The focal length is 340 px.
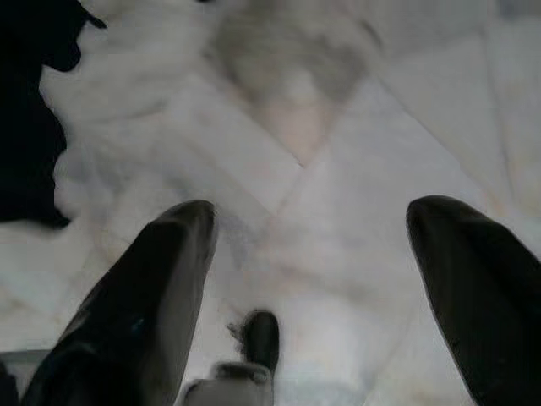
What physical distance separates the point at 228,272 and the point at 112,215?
9.69 inches

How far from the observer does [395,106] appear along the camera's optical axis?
0.634 meters

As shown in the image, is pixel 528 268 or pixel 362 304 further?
pixel 362 304

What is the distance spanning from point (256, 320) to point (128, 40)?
0.718 meters

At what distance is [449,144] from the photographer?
63.8 cm

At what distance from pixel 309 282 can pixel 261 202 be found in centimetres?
17.4

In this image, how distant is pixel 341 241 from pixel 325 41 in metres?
0.385

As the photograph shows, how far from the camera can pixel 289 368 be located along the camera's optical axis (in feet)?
2.048

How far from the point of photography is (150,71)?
799 mm

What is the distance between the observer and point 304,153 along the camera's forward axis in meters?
0.632

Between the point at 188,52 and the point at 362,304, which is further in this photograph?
the point at 188,52

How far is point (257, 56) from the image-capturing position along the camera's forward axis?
714 millimetres

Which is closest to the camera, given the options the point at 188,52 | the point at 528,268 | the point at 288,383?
the point at 528,268

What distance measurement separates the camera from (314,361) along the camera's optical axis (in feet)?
2.020

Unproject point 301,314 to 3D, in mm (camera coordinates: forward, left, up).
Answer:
(632, -59, -214)

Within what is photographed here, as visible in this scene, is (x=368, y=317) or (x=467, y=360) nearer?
(x=467, y=360)

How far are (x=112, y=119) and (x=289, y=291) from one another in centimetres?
53.3

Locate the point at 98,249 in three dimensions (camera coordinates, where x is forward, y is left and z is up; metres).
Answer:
(0.640, 0.323, -0.095)

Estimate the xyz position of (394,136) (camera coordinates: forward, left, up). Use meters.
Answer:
(0.633, -0.233, 0.117)

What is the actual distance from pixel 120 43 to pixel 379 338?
2.867 ft

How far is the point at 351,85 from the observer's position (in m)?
0.634

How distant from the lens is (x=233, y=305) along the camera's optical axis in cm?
62.6

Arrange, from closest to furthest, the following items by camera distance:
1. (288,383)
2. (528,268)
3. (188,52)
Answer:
(528,268)
(288,383)
(188,52)
